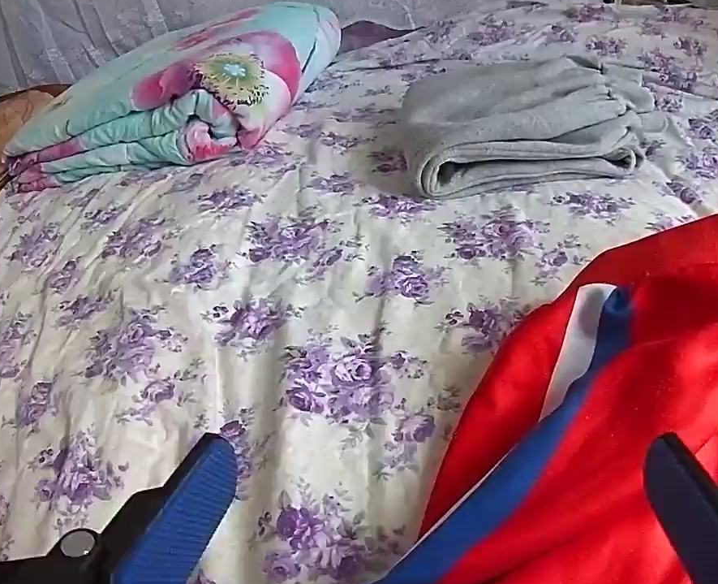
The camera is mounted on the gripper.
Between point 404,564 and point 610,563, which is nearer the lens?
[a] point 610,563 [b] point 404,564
[a]
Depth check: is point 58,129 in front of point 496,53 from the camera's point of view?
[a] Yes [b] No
[a]
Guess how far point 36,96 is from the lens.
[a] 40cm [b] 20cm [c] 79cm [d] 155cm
[c]
